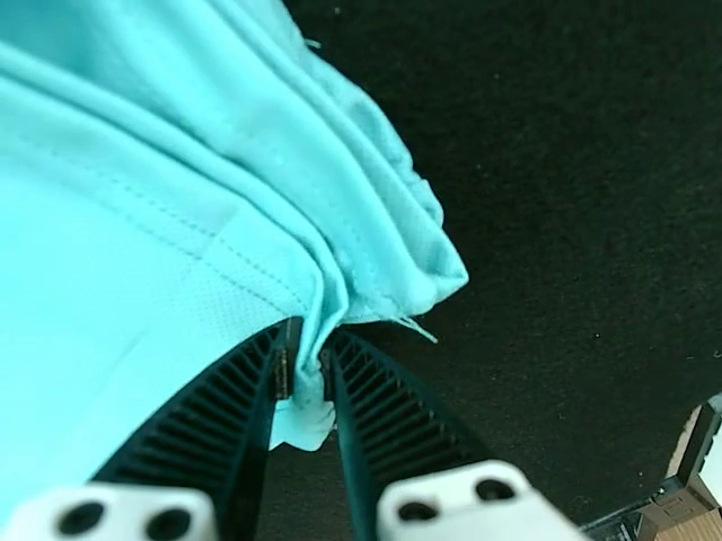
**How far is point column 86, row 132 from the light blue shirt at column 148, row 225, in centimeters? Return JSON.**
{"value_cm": 2.5}

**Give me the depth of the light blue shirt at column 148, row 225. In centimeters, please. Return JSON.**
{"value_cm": 12.6}

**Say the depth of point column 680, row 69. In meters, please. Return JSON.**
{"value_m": 0.128}

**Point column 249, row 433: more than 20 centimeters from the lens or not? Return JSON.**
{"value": false}

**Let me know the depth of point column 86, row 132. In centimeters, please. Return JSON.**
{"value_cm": 11.1}

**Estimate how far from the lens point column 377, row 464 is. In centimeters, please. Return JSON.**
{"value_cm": 8.4}

